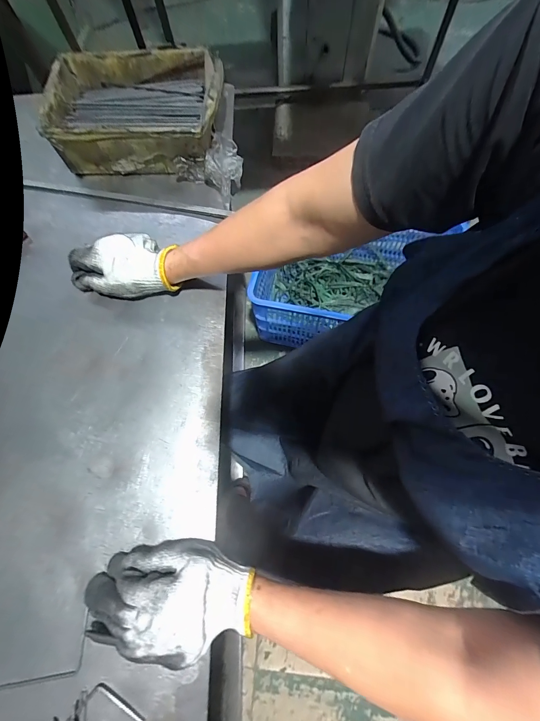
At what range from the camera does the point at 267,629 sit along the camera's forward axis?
299 millimetres

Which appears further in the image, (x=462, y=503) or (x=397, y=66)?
(x=397, y=66)

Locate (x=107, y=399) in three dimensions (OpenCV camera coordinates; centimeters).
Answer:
(-20.7, 5.0, 40.4)

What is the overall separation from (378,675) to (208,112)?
0.65 meters

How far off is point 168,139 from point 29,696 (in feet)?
2.18

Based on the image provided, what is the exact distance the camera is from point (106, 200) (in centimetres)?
50.3

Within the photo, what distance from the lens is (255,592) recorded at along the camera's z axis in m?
0.31

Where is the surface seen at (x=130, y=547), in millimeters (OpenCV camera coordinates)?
(-155, 208, 353)

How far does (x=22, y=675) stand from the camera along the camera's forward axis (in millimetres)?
316

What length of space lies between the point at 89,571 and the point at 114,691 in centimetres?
11.1

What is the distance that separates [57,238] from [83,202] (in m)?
0.07

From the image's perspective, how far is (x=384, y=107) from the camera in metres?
1.49

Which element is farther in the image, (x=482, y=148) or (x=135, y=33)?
(x=135, y=33)

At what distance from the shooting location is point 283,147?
4.681 ft

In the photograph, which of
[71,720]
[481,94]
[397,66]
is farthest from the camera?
[397,66]

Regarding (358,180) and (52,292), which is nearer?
(358,180)

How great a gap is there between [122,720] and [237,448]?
0.40m

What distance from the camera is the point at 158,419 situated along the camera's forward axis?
0.40 metres

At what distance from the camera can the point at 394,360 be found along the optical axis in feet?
0.85

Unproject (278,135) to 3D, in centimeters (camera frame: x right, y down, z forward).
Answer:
(4.0, -99.5, 140.7)

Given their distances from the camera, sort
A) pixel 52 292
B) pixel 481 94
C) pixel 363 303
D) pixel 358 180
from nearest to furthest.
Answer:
1. pixel 481 94
2. pixel 358 180
3. pixel 52 292
4. pixel 363 303

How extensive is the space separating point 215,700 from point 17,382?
3.432 ft

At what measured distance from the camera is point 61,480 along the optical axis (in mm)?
373
